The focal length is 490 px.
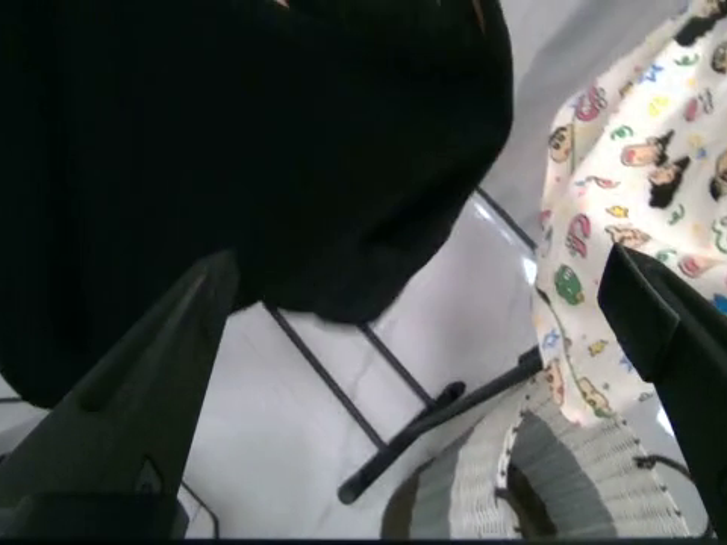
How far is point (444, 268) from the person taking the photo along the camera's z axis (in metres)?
1.382

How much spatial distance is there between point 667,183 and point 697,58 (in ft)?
0.475

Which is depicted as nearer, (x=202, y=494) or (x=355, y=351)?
(x=202, y=494)

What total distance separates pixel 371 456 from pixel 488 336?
48.2 centimetres

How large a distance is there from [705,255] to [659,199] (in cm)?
10.1

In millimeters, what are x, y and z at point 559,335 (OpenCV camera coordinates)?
(239, 76, 586)

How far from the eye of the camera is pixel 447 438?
1019 millimetres

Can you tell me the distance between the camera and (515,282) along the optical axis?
4.828ft

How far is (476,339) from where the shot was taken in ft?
4.314

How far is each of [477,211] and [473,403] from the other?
80.5 centimetres

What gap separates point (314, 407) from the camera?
3.489 feet

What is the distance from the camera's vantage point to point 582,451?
86.2 cm

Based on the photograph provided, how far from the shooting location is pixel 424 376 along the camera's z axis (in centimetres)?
120.2

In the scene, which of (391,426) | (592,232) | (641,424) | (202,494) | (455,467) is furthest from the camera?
(641,424)

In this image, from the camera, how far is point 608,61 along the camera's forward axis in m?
1.172

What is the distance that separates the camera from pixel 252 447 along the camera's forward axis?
3.229 ft

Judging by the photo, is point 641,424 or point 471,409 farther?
point 641,424

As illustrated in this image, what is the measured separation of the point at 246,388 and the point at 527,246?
0.978 m

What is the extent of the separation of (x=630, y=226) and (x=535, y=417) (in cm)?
52.4

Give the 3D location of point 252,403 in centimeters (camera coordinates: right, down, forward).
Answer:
(-22.7, 27.0, 102.2)

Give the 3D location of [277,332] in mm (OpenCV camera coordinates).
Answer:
(-189, 134, 1110)

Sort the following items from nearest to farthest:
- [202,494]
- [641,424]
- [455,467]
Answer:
[455,467], [202,494], [641,424]

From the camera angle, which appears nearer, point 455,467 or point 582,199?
point 582,199
